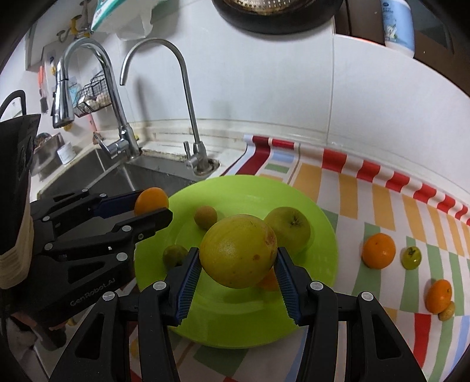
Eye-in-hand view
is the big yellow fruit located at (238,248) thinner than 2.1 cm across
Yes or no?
no

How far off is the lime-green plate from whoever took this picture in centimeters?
13.0

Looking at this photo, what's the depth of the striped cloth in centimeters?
23.7

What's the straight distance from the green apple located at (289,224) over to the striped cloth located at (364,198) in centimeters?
17.7

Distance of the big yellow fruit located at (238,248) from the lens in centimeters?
9.3

